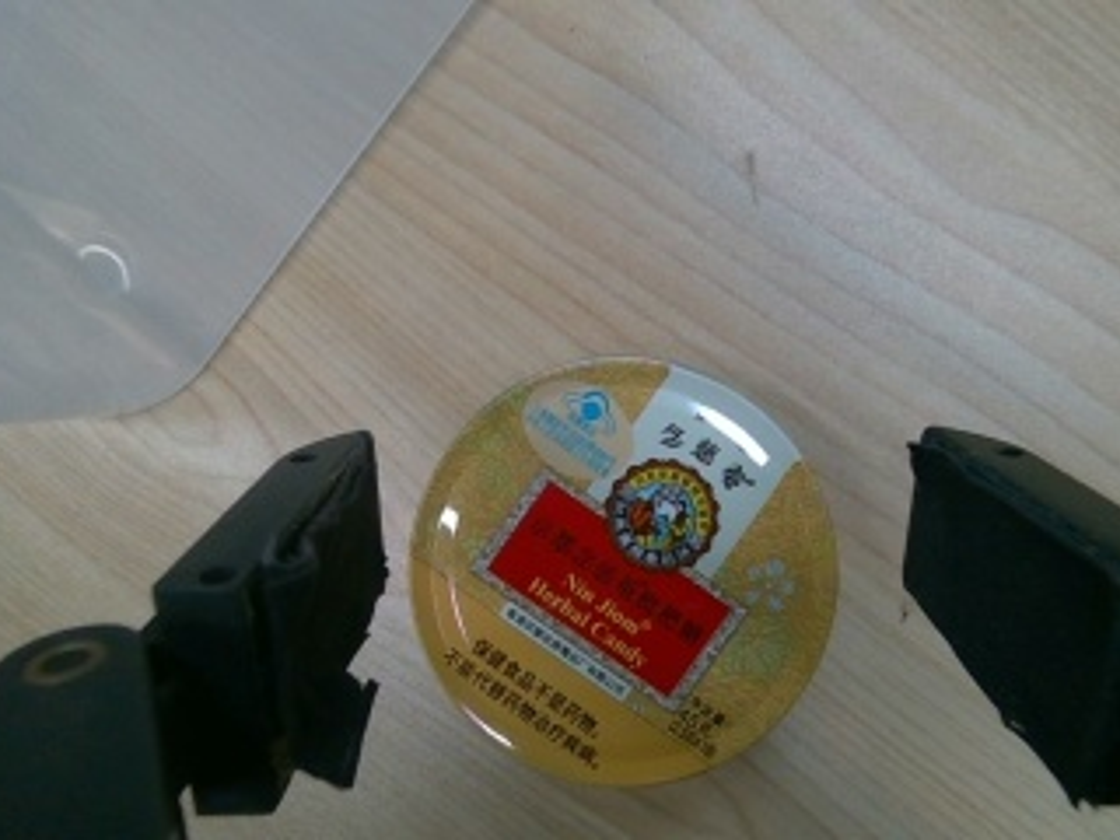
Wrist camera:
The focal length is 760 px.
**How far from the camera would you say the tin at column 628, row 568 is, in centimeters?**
Roughly 12.3 cm from the viewpoint.

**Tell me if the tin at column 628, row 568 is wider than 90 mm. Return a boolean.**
False

